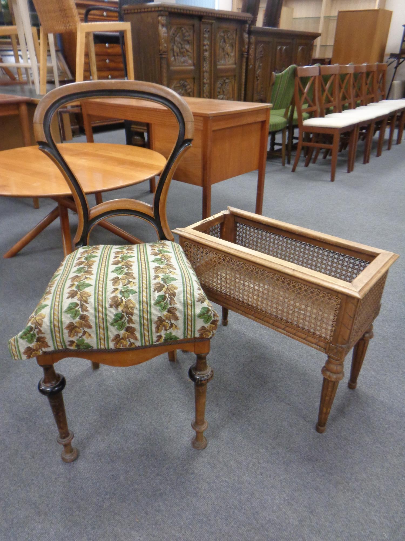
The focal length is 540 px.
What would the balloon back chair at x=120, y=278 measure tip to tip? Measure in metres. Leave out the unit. 0.89
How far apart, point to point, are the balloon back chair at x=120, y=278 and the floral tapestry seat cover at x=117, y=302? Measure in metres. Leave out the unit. 0.08
